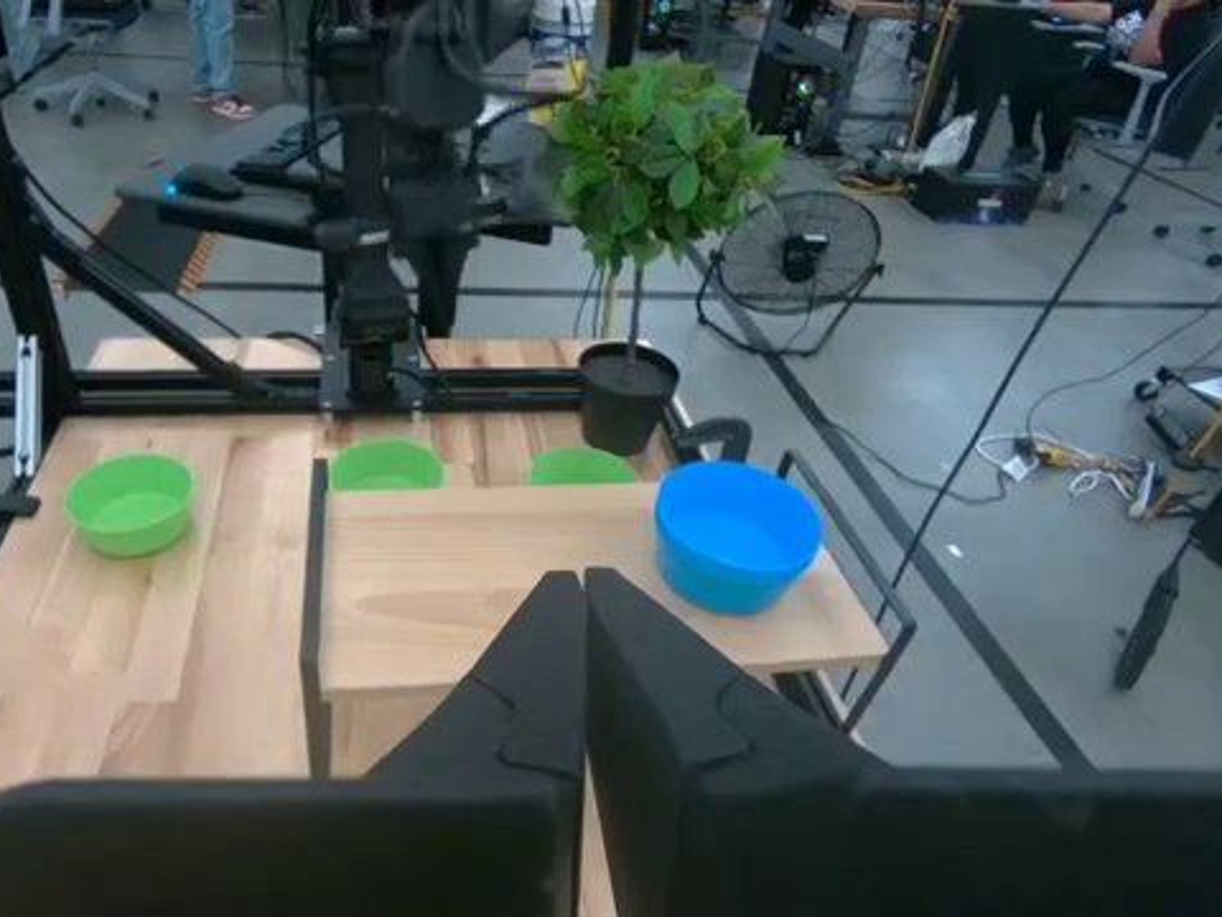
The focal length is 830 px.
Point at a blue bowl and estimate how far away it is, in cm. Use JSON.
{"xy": [737, 531], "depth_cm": 62.6}
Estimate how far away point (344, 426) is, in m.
0.976
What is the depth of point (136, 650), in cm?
69.7
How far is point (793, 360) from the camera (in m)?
2.869
